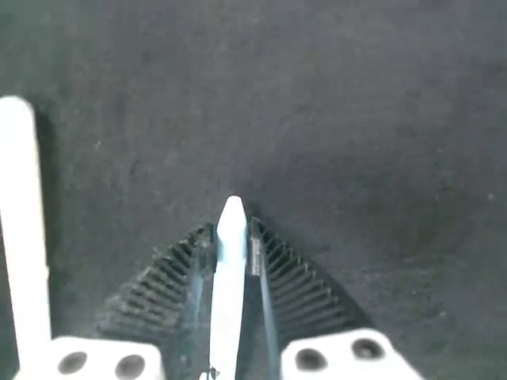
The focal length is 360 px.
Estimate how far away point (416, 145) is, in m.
0.129
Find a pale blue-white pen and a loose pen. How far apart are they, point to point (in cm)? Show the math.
Pale blue-white pen: at (228, 278), depth ~ 13.4 cm
Loose pen: at (20, 229), depth ~ 13.7 cm
Offset in the image plane ~ 8.2 cm
Depth offset = 13.7 - 13.4 = 0.3 cm
Straight-line distance = sqrt(offset in the image plane**2 + depth offset**2) = sqrt(8.2**2 + 0.3**2) = 8.2 cm
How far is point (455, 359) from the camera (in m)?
0.160
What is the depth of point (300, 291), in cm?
9.8
